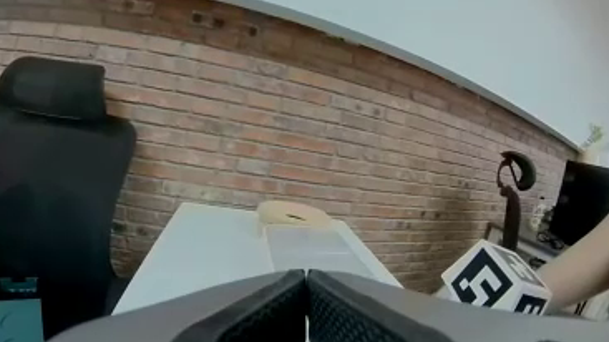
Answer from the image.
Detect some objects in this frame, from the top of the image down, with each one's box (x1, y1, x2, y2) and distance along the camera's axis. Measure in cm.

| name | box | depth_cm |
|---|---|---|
| black headphones | [496, 151, 538, 191] | 88.4 |
| beige tape roll | [257, 201, 332, 229] | 69.0 |

